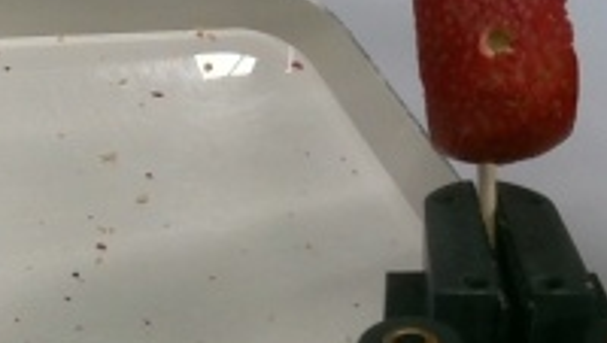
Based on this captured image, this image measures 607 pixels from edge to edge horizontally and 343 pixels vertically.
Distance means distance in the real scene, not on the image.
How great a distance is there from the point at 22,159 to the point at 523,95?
0.138m

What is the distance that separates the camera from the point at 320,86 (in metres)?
0.234

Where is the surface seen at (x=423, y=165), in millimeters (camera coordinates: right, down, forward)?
(38, -2, 206)

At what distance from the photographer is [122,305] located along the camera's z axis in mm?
158

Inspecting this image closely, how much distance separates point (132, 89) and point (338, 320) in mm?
93

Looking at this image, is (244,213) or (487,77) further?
(244,213)

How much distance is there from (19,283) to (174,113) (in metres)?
0.069

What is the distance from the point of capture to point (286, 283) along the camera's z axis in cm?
17.5

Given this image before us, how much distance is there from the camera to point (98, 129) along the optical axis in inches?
7.57

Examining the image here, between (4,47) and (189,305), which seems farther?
(4,47)

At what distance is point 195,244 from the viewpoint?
0.575ft

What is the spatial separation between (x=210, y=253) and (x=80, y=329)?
3.6 cm

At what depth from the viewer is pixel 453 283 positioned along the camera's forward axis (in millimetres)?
77

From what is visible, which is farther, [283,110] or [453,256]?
[283,110]

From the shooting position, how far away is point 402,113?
0.698 ft

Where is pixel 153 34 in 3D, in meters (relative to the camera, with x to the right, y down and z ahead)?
(-0.047, -0.044, 0.226)

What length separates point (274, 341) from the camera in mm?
163
